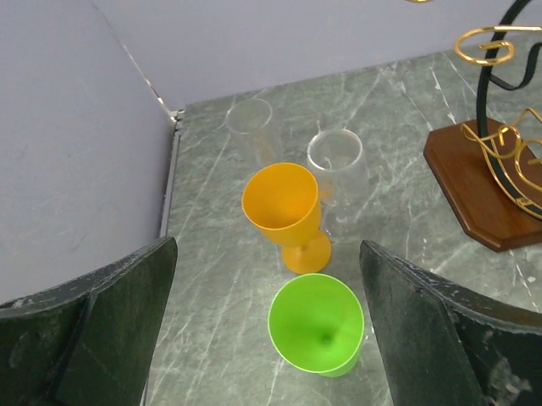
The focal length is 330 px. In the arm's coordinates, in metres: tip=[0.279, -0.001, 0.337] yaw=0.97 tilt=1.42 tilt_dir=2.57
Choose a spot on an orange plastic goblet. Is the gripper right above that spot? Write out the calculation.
Orange plastic goblet: at (281, 202)
Going straight down, the gripper lands at: (323, 342)
Offset right in the picture ≈ -0.036 m
Offset up in the picture ≈ 0.157 m
Picture right, in the arm's axes = (cos(yaw), sin(yaw)) = (cos(0.97), sin(0.97)) = (0.565, 0.825)
Picture up, in the arm's axes = (-sin(yaw), cos(yaw)) = (-0.825, 0.565)
Move = offset right × picture right + offset up × picture up = -0.036 × (0.565, 0.825) + 0.157 × (-0.825, 0.565) = (-0.150, 0.059) m
New position = tip + move = (0.279, -0.001) + (-0.150, 0.059) = (0.129, 0.058) m
Distance to move = √((-0.150)² + 0.059²) = 0.161 m
Lined up (within 0.02 m)? 0.161 ≥ 0.02, so no
